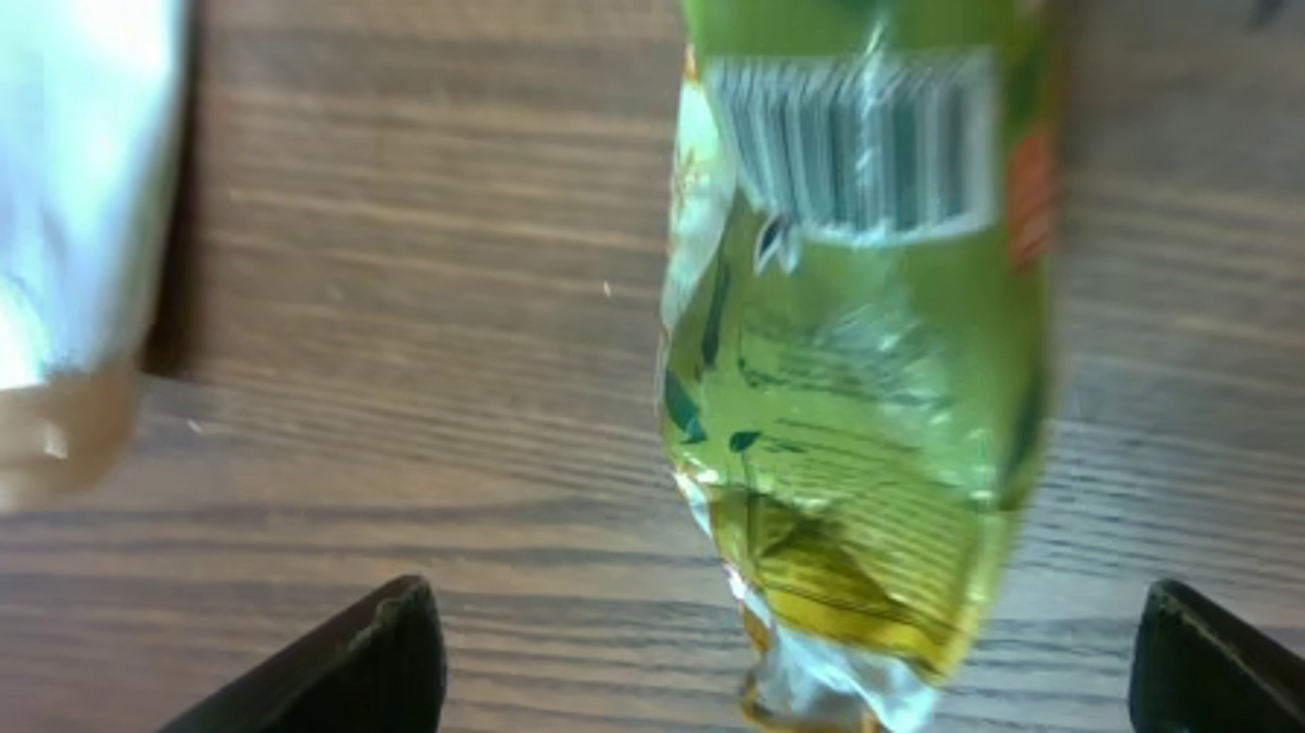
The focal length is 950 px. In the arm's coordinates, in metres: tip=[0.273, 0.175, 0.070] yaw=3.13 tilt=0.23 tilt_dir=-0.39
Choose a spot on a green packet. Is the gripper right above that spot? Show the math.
Green packet: pixel (853, 392)
Where the gripper would land: (832, 475)
Error right in the picture ≈ 0.003 m
Error up in the picture ≈ 0.011 m
Picture right, in the arm's axes = (cos(yaw), sin(yaw)) = (cos(3.13), sin(3.13)) = (-1.000, 0.012)
Picture up, in the arm's axes = (-sin(yaw), cos(yaw)) = (-0.012, -1.000)
Move = error right × picture right + error up × picture up = 0.003 × (-1.000, 0.012) + 0.011 × (-0.012, -1.000) = (-0.003, -0.011) m
Target = tip + move = (0.273, 0.175) + (-0.003, -0.011) = (0.270, 0.164) m
Distance to move = √((-0.003)² + (-0.011)²) = 0.011 m
Lined up (within 0.02 m)? 0.011 < 0.02, so yes
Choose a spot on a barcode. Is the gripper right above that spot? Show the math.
Barcode: pixel (865, 132)
Where the gripper would land: (832, 475)
Error right in the picture ≈ 0.003 m
Error up in the picture ≈ 0.044 m
Picture right, in the arm's axes = (cos(yaw), sin(yaw)) = (cos(3.13), sin(3.13)) = (-1.000, 0.012)
Picture up, in the arm's axes = (-sin(yaw), cos(yaw)) = (-0.012, -1.000)
Move = error right × picture right + error up × picture up = 0.003 × (-1.000, 0.012) + 0.044 × (-0.012, -1.000) = (-0.004, -0.044) m
Target = tip + move = (0.273, 0.175) + (-0.004, -0.044) = (0.269, 0.131) m
Distance to move = √((-0.004)² + (-0.044)²) = 0.044 m
Lined up (within 0.02 m)? 0.044 ≥ 0.02, so no
